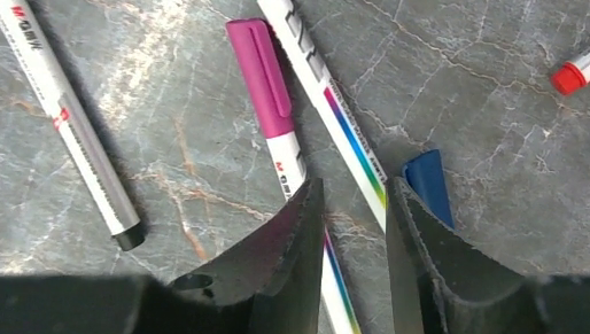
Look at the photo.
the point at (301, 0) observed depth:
168 millimetres
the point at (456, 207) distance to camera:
180 millimetres
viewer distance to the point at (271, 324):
65 millimetres
